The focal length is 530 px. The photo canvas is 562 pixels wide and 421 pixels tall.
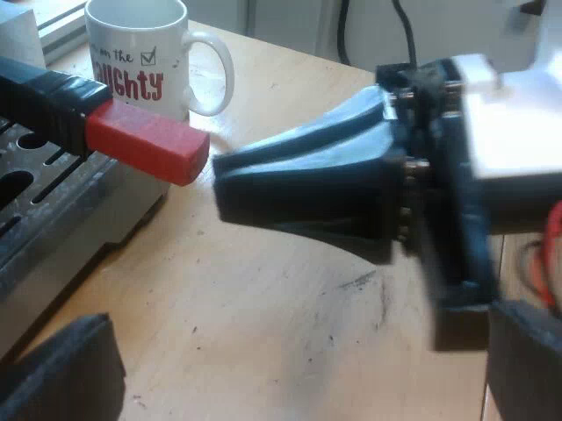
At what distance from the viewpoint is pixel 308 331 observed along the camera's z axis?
0.336 metres

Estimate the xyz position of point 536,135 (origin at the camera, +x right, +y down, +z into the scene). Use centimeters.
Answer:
(8.1, -2.9, 17.5)

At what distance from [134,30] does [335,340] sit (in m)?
0.274

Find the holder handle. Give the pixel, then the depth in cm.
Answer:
[39,92], 22.5 cm

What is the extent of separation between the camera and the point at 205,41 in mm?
435

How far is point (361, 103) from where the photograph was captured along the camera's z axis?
8.40 inches

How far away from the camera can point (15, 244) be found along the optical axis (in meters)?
0.288

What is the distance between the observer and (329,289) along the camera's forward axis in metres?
0.363

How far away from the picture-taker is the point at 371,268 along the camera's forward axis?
1.254ft

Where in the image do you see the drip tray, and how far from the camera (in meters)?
[35, 197], 0.314 meters

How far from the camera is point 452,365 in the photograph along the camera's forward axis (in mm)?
331

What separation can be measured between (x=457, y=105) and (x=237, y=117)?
0.349m

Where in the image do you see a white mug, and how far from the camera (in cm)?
[140, 53], 41.9 cm

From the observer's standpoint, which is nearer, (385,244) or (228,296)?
(385,244)

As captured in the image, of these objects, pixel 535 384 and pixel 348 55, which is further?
pixel 348 55

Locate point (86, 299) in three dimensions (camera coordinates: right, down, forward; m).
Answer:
(-0.126, 0.047, 0.335)

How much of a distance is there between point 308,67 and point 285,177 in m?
0.435

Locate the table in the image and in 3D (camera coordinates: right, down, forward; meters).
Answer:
[263,351], at (-0.015, 0.077, 0.322)

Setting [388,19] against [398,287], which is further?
[388,19]

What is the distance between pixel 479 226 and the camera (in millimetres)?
151

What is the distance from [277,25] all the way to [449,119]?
1459 mm
